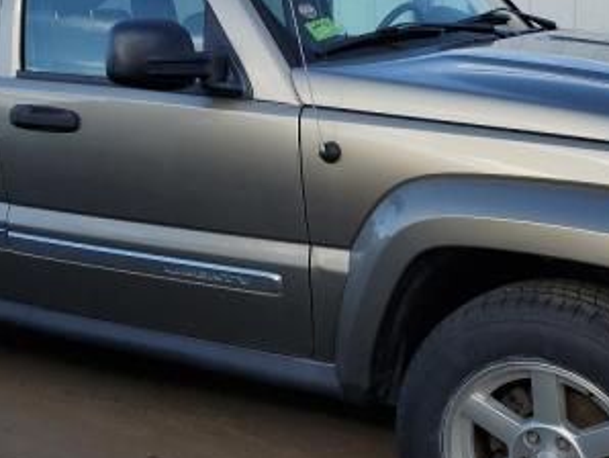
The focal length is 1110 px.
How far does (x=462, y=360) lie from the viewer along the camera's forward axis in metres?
2.86

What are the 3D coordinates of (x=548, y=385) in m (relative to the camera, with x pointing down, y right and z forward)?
(0.40, 0.62, 2.80)

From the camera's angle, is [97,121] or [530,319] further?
[97,121]

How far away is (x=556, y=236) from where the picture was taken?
8.85ft

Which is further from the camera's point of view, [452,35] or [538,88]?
[452,35]

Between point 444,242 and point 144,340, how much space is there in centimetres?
123

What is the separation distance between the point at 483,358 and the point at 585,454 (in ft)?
1.15

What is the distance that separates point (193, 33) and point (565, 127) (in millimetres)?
1205

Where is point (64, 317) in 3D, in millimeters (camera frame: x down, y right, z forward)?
(307, -829, 3869)

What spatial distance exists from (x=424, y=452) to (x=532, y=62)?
115 centimetres

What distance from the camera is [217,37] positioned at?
3281 millimetres

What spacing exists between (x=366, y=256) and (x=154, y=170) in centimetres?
78

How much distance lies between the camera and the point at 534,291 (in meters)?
2.83

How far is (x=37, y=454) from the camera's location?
13.1ft

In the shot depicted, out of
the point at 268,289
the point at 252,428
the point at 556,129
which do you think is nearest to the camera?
the point at 556,129

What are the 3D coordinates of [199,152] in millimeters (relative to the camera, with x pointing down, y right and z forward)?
(-228, -312, 3305)

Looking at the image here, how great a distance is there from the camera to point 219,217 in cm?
332

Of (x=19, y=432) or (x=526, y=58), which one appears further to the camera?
(x=19, y=432)

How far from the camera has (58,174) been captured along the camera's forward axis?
12.0 ft

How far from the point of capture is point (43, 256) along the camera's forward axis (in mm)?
3782

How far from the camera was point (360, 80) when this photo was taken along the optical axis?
3.05 metres

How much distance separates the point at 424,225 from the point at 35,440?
6.39 feet

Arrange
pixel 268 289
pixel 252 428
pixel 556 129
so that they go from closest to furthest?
pixel 556 129
pixel 268 289
pixel 252 428
